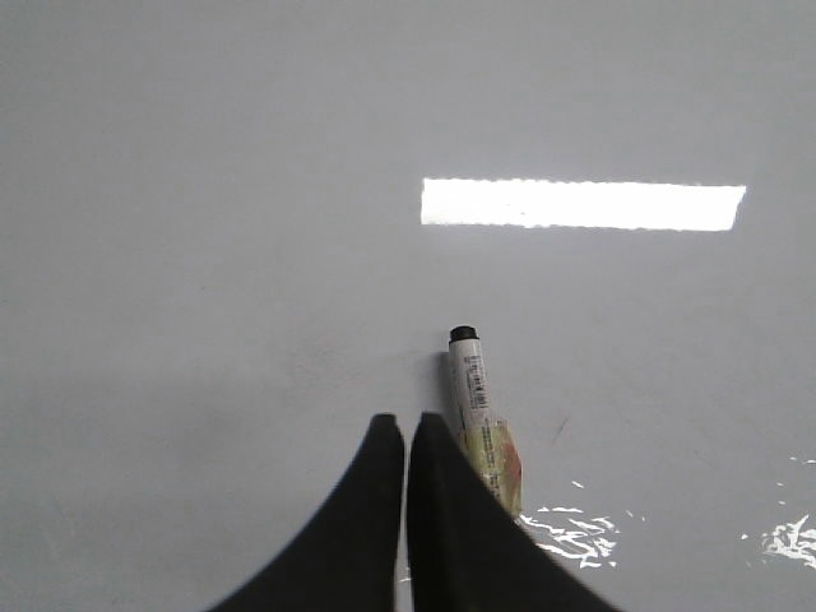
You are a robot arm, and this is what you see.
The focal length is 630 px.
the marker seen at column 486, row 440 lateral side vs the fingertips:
Right
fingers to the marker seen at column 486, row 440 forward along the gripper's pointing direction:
153 mm
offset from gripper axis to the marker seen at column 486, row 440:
Right 39 mm / down 102 mm
